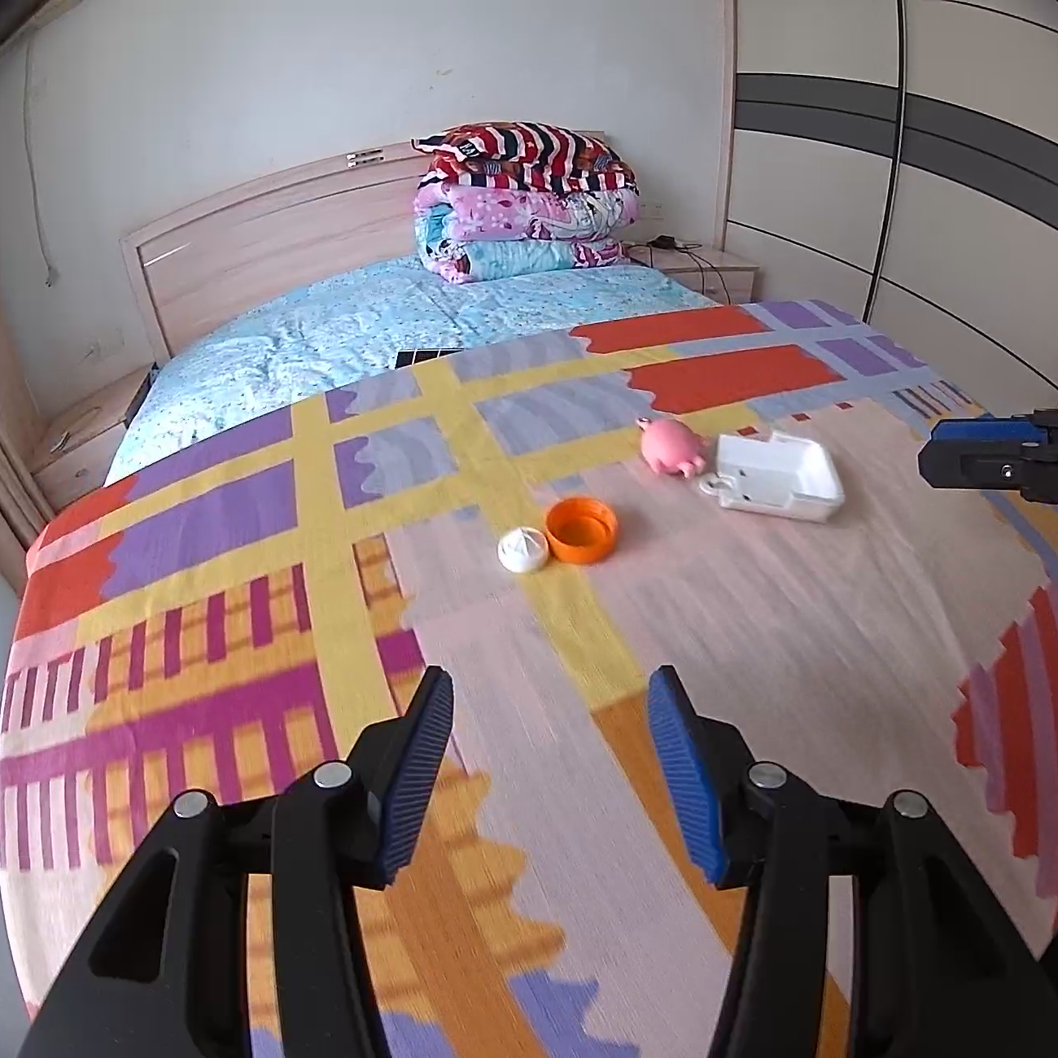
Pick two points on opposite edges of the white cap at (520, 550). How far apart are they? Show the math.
Actual span ≈ 2.2 cm
Opposite edges: (496, 550), (548, 550)
Span in pixels = 548 − 496 = 52 px
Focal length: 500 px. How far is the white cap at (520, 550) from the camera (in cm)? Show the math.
Depth = focal length × actual span ÷ span in pixels = 500 × 2.2 ÷ 52 = 21.2 cm
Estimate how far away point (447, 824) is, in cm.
14.2
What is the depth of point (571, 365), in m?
0.326
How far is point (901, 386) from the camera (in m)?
0.335
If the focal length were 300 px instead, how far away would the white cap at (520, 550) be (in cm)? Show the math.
Depth = focal length × actual span ÷ span in pixels = 300 × 2.2 ÷ 52 = 12.7 cm
